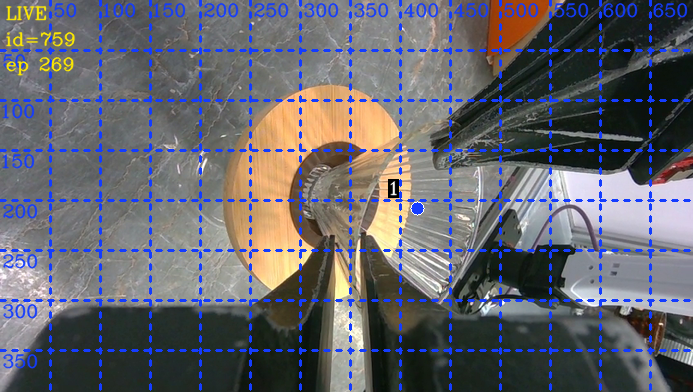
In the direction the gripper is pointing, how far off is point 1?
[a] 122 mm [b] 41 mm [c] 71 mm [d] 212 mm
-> b
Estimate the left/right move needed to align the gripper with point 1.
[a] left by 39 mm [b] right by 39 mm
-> b
